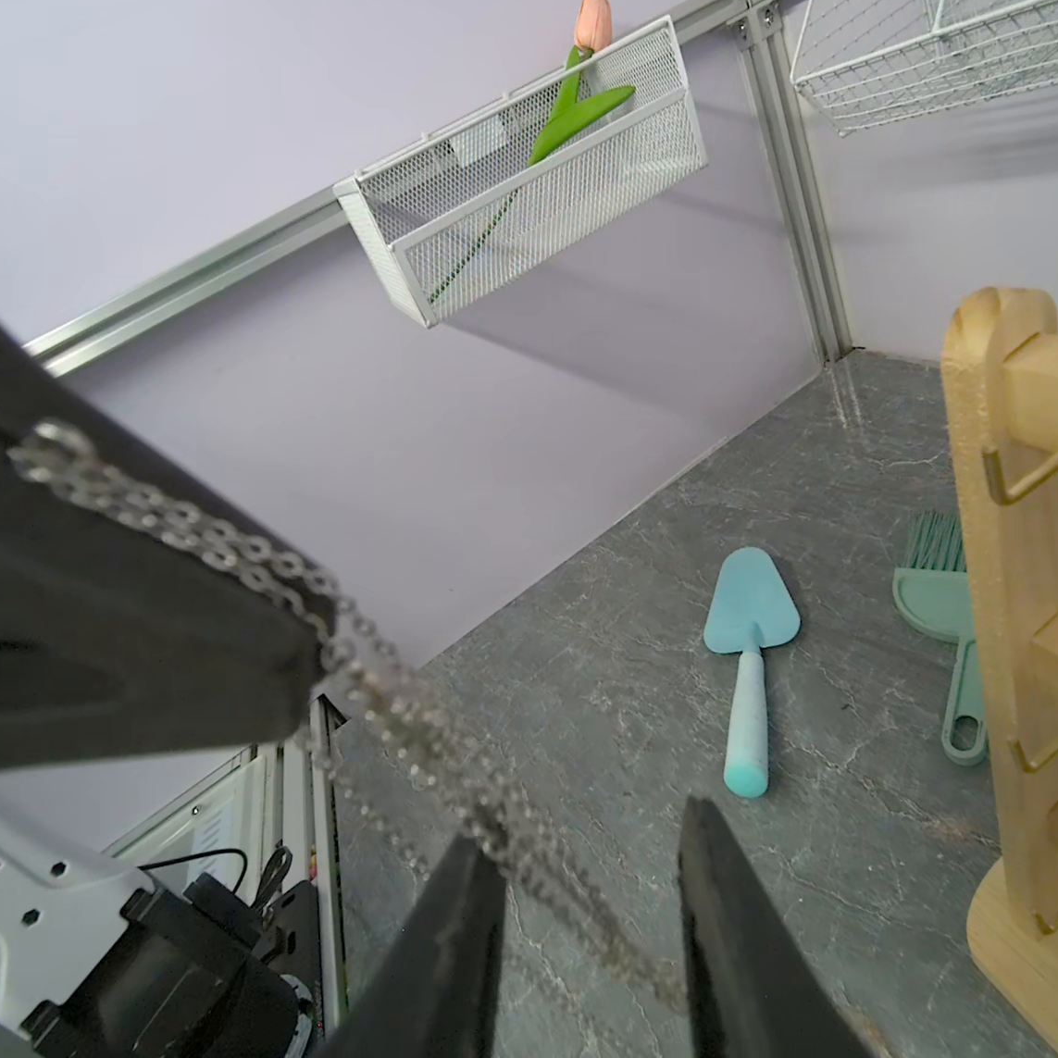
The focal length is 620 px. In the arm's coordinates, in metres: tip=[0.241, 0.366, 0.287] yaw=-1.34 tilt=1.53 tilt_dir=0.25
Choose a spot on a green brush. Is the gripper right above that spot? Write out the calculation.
Green brush: at (929, 585)
Where the gripper would land: below the image
Offset right in the image ≈ 0.144 m
Offset up in the image ≈ 0.296 m
Image right, in the arm's axes = (cos(yaw), sin(yaw)) = (cos(-1.34), sin(-1.34)) = (0.229, -0.973)
Image up, in the arm's axes = (-sin(yaw), cos(yaw)) = (0.973, 0.229)
Move = offset right * image right + offset up * image up = 0.144 * (0.229, -0.973) + 0.296 * (0.973, 0.229) = (0.321, -0.072) m
Goal = tip + move = (0.241, 0.366) + (0.321, -0.072) = (0.562, 0.294) m
Distance to move = sqrt(0.321^2 + (-0.072)^2) = 0.329 m
Lined up (within 0.02 m)? 0.329 >= 0.02, so no
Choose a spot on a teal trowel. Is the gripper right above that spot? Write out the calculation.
Teal trowel: at (751, 620)
Where the gripper would land: below the image
Offset right in the image ≈ 0.020 m
Offset up in the image ≈ 0.315 m
Image right, in the arm's axes = (cos(yaw), sin(yaw)) = (cos(-1.34), sin(-1.34)) = (0.229, -0.973)
Image up, in the arm's axes = (-sin(yaw), cos(yaw)) = (0.973, 0.229)
Move = offset right * image right + offset up * image up = 0.020 * (0.229, -0.973) + 0.315 * (0.973, 0.229) = (0.311, 0.053) m
Goal = tip + move = (0.241, 0.366) + (0.311, 0.053) = (0.552, 0.419) m
Distance to move = sqrt(0.311^2 + 0.053^2) = 0.315 m
Lined up (within 0.02 m)? 0.315 >= 0.02, so no
